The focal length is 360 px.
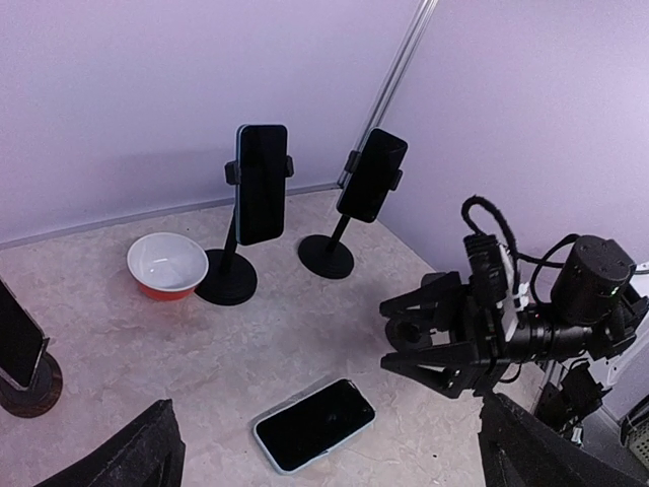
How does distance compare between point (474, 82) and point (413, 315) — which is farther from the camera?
point (474, 82)

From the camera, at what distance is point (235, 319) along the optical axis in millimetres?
506

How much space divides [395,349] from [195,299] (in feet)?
1.085

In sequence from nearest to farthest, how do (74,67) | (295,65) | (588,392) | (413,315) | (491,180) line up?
(413,315)
(74,67)
(588,392)
(295,65)
(491,180)

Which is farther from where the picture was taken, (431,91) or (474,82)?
(431,91)

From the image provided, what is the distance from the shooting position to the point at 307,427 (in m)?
0.402

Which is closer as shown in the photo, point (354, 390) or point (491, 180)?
point (354, 390)

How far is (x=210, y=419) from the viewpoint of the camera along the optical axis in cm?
37.2

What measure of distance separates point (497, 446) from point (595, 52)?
0.807 m

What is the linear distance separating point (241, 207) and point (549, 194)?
639 mm

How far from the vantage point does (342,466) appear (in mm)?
381

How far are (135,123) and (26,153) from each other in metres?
0.184

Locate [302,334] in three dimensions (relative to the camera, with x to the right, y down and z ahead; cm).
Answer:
(-3.5, 13.6, 53.0)

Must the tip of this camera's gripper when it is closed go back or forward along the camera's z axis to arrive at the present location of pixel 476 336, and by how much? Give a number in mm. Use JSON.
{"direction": "forward", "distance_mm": 169}

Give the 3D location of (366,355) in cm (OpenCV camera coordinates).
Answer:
(6.4, 17.5, 54.2)

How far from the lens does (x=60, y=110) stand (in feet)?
1.275

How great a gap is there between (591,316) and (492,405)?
0.246 meters

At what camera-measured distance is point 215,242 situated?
2.018ft

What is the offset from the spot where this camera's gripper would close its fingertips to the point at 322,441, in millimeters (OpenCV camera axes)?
(-4, 190, 298)

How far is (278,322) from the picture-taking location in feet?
1.742

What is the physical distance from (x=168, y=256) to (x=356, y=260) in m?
0.377

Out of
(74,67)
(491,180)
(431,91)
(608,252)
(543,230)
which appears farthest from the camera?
(431,91)

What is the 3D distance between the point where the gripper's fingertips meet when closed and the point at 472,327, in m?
0.214

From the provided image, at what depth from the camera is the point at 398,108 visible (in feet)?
2.889

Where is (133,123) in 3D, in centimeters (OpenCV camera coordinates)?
(-30.6, -19.2, 49.3)

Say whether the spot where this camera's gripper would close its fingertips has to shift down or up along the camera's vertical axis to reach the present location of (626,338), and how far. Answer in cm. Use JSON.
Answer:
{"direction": "down", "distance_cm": 3.6}

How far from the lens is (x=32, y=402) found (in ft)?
0.902
